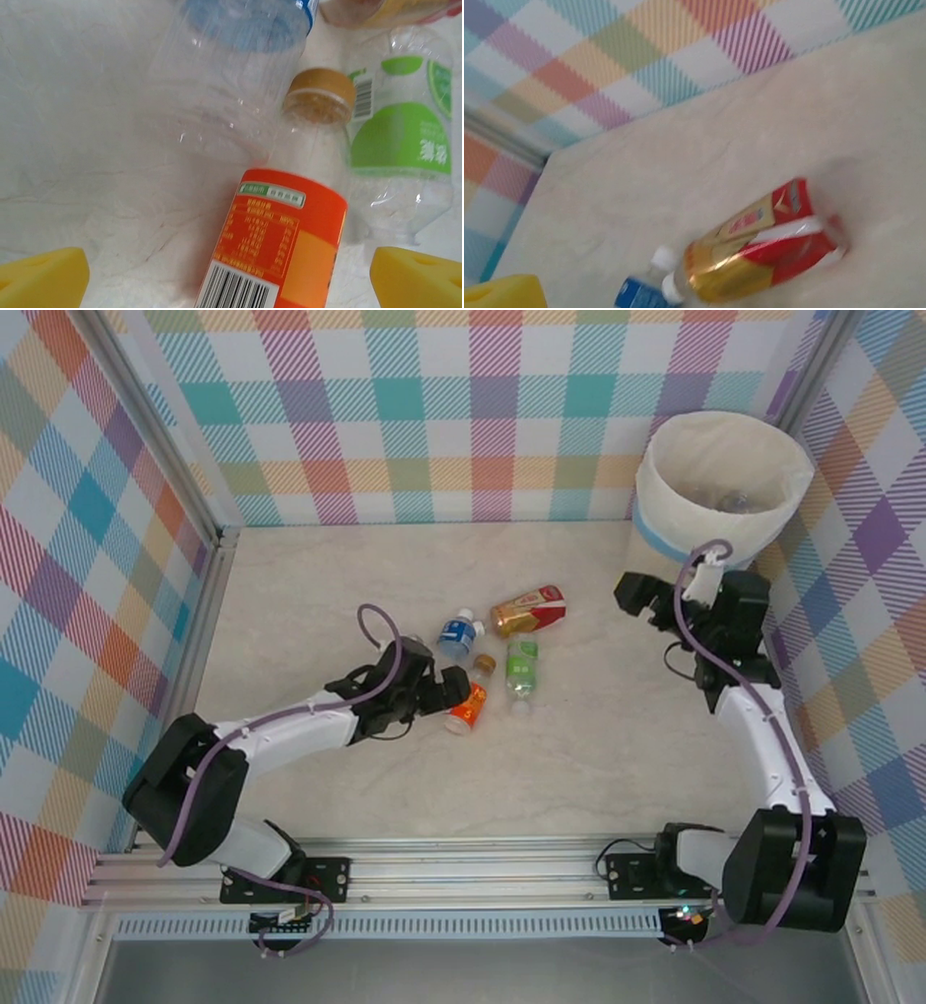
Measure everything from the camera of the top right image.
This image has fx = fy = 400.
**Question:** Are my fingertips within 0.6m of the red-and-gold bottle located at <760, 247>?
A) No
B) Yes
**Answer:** B

